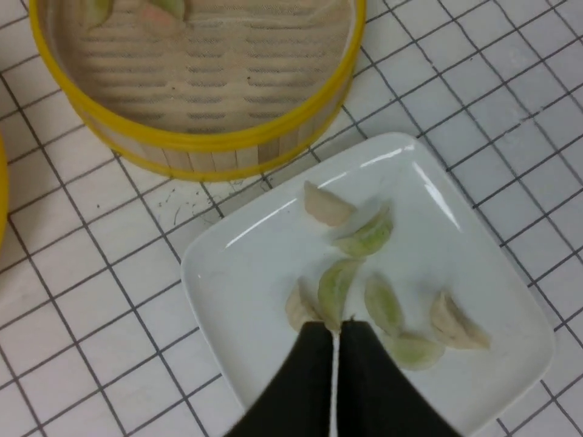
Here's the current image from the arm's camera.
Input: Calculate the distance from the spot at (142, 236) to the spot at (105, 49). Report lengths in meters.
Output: around 0.156 meters
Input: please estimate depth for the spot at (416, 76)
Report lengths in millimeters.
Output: around 501 millimeters
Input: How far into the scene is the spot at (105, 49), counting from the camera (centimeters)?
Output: around 46.1 centimeters
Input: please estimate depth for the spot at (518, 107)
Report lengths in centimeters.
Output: around 49.7 centimeters
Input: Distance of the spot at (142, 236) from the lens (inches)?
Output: around 17.7 inches
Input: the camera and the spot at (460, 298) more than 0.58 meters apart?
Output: no
